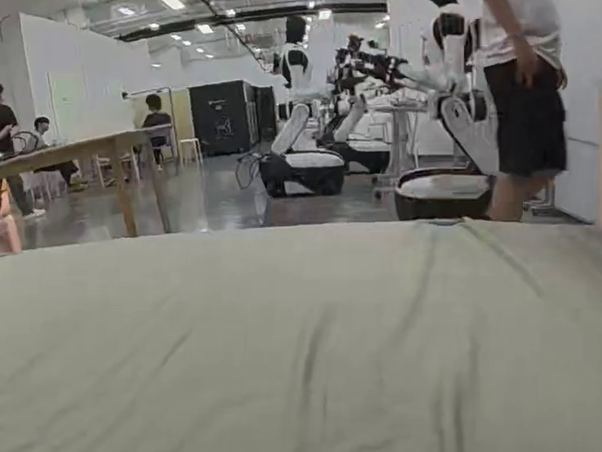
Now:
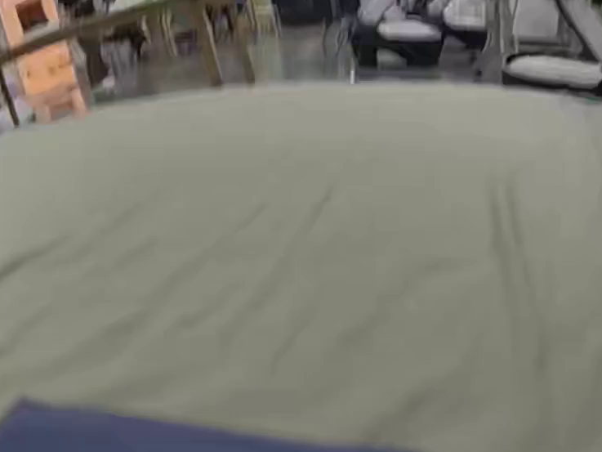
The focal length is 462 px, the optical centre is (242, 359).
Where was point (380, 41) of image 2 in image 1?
[287, 171]
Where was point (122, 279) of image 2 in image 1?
[22, 415]
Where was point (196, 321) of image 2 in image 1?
[67, 446]
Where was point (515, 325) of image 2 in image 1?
[286, 437]
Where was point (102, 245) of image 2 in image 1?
[10, 388]
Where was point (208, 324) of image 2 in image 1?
[75, 448]
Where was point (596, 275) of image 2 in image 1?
[372, 390]
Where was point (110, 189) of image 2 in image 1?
[20, 338]
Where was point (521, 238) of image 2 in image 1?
[317, 368]
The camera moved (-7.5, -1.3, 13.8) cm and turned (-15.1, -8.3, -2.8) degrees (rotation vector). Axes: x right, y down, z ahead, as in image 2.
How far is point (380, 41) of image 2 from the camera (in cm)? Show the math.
Same point in image 1: (287, 171)
Lens distortion: too large to triangulate
Depth by eye ≈ 283.8 cm
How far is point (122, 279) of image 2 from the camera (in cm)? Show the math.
Same point in image 1: (22, 415)
Lens distortion: too large to triangulate
Depth by eye ≈ 37.3 cm
